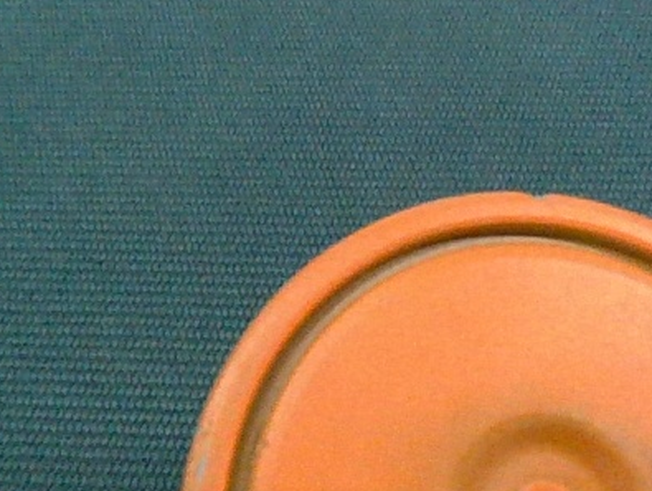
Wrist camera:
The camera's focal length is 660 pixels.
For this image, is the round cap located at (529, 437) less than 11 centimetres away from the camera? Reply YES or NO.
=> YES
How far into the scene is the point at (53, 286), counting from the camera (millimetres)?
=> Somewhere near 134 millimetres.
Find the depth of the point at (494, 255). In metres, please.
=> Close to 0.066 metres.
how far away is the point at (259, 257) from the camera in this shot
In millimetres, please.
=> It's about 134 millimetres away.
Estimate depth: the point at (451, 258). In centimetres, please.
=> Roughly 6.6 centimetres from the viewpoint.
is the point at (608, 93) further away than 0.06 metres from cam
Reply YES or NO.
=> YES
